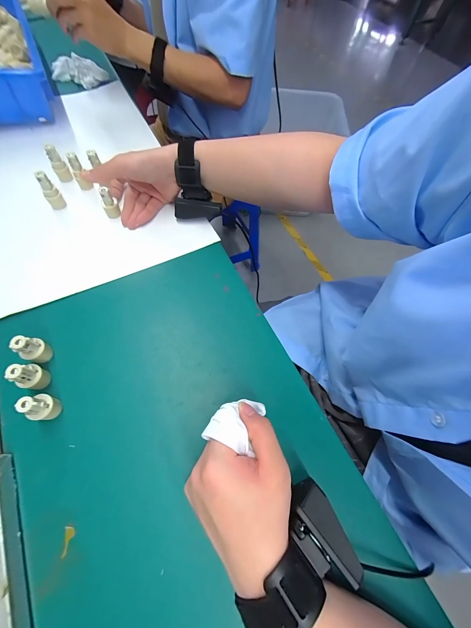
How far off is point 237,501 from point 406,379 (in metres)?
0.177

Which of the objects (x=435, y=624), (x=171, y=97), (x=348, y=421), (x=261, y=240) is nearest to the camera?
(x=435, y=624)

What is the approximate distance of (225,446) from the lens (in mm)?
192

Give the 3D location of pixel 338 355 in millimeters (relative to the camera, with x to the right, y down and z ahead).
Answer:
(142, 57, 341)

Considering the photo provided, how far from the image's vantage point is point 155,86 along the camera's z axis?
515 mm

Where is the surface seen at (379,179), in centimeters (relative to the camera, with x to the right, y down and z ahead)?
(13.2, -12.3, 22.6)

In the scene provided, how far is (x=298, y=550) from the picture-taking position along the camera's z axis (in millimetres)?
188

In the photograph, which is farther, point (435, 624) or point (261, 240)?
point (261, 240)

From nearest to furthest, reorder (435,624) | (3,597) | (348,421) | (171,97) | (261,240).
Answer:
1. (3,597)
2. (435,624)
3. (348,421)
4. (171,97)
5. (261,240)

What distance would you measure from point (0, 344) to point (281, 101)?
1.476 meters

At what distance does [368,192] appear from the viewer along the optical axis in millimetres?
241

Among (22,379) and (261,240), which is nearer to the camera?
(22,379)

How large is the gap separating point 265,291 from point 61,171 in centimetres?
110.0

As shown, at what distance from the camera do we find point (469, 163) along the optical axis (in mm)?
162

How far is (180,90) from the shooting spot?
1.707 feet

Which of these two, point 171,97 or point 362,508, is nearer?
point 362,508

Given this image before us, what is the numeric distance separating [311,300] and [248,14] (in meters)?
0.501

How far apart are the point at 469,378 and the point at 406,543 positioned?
26.6 cm

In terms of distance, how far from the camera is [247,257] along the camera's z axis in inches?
44.86

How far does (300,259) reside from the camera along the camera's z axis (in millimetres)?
1369

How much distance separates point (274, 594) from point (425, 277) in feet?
0.793

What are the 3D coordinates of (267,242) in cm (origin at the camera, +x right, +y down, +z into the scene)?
(17.2, -38.1, 131.6)

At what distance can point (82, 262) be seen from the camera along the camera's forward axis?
36.9 centimetres
